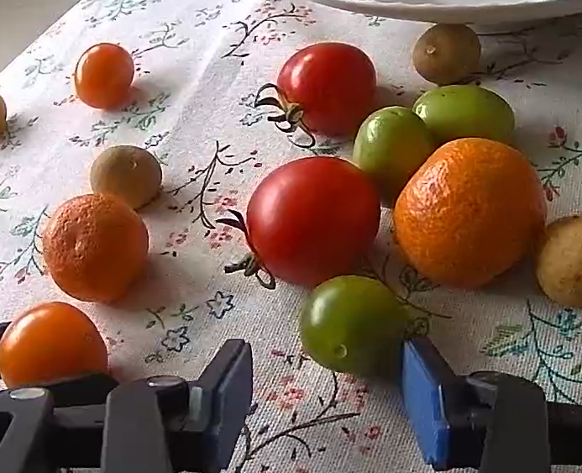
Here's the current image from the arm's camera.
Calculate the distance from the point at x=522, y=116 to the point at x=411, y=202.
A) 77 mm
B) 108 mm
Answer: A) 77 mm
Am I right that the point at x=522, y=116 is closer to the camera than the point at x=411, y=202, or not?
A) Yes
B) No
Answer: B) No
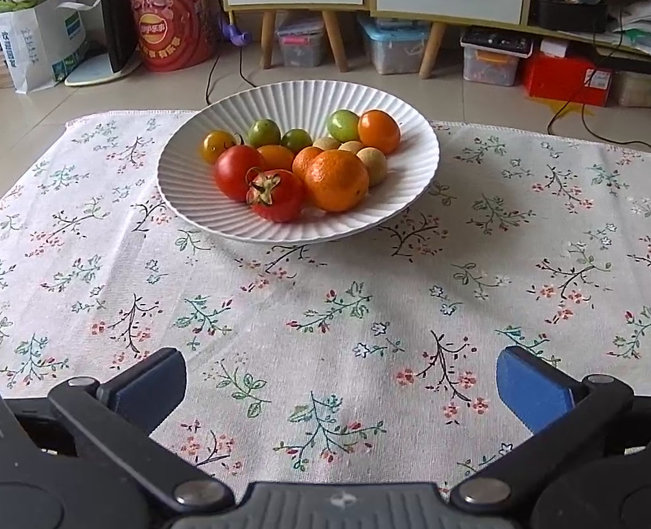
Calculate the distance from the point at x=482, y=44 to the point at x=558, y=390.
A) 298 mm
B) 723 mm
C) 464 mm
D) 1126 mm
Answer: D) 1126 mm
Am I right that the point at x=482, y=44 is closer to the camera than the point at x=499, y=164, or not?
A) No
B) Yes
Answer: A) No
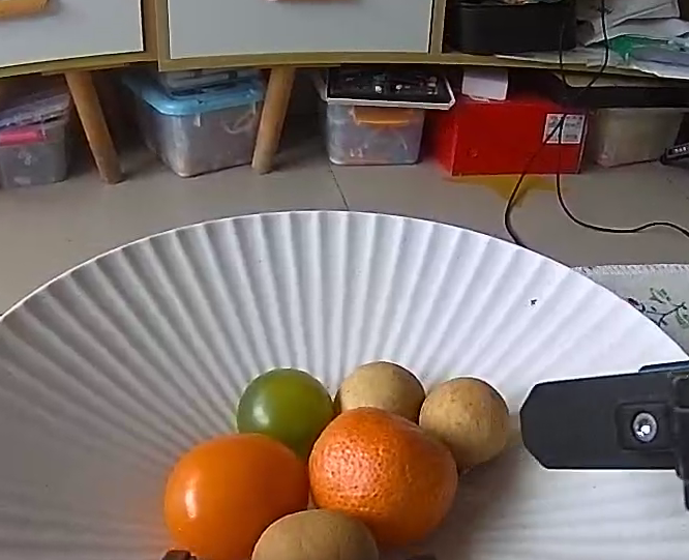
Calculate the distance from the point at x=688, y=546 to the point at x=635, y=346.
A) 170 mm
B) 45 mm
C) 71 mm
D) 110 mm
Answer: C) 71 mm
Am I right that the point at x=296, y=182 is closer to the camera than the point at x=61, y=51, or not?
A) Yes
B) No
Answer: B) No
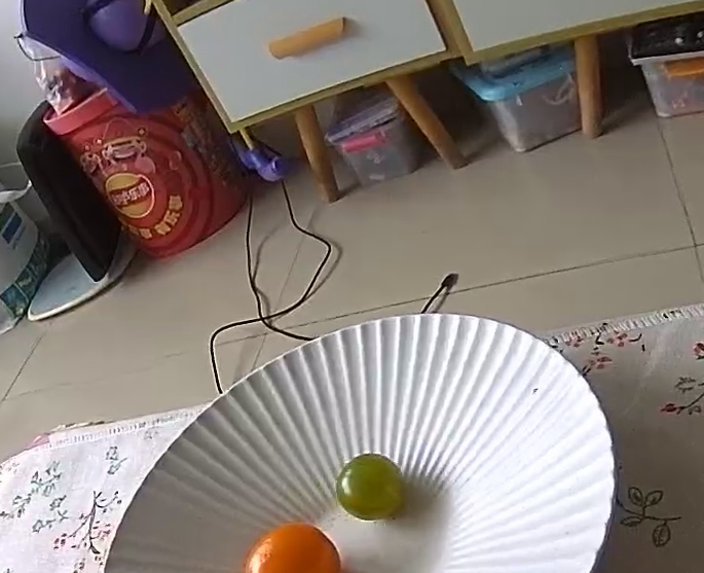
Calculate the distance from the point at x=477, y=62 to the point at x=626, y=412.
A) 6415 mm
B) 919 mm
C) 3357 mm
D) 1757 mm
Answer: B) 919 mm
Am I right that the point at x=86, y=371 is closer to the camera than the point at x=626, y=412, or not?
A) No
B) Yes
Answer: A) No
